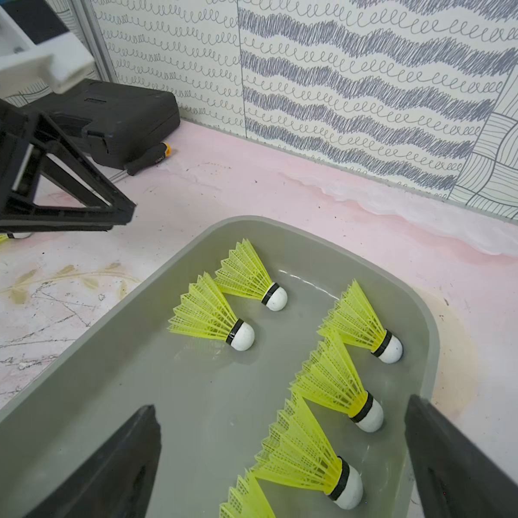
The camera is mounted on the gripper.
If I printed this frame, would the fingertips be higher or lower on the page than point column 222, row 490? In the frame, the fingertips appear higher than point column 222, row 490.
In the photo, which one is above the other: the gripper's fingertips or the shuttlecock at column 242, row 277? In the photo, the shuttlecock at column 242, row 277 is above the gripper's fingertips.
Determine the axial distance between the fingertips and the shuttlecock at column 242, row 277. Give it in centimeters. 20 centimeters.
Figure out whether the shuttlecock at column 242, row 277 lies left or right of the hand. Left, that's it.
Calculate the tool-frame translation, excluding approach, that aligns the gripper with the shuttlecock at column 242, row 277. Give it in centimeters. To line the gripper up with the shuttlecock at column 242, row 277 in its own frame, it should move 4 centimeters to the left and 7 centimeters down.
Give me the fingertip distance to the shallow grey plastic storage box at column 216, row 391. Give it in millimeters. 200 millimeters away.
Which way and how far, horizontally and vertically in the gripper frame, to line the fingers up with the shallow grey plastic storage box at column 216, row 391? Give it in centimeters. You'd move 6 centimeters to the left and 14 centimeters down.
